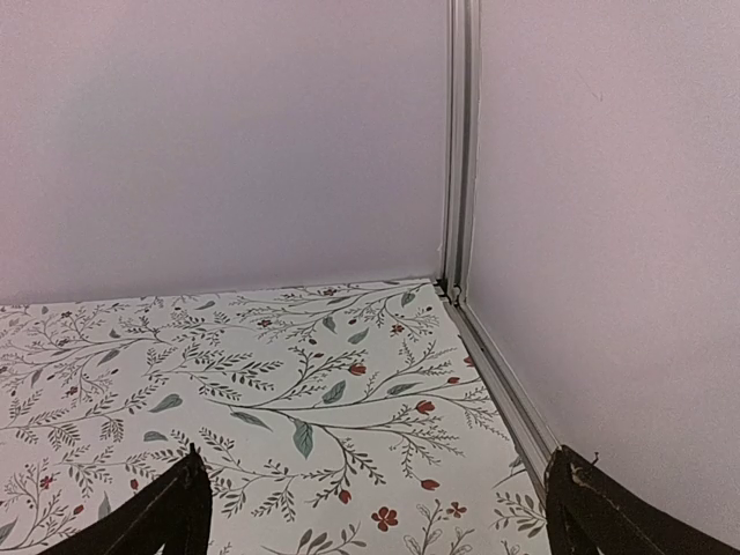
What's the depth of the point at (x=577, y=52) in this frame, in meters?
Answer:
about 0.23 meters
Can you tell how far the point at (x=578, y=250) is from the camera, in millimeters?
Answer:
about 268 millimeters
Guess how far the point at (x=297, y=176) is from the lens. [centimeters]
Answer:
about 46 centimeters
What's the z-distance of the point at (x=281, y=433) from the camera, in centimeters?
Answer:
about 28 centimeters
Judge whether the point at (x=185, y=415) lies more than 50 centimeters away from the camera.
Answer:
no
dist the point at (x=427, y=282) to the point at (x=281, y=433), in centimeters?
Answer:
about 27 centimeters
